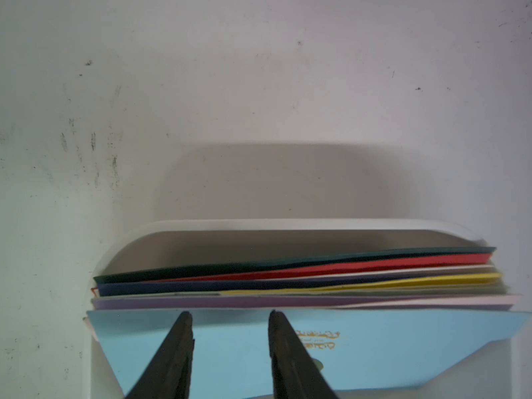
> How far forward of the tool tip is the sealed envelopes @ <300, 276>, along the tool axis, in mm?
Still 30 mm.
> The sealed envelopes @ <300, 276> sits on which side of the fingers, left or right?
Right, I think.
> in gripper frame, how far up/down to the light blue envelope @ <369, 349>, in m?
It's 0.044 m down.
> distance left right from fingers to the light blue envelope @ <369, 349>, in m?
Best guess: 0.077 m right.
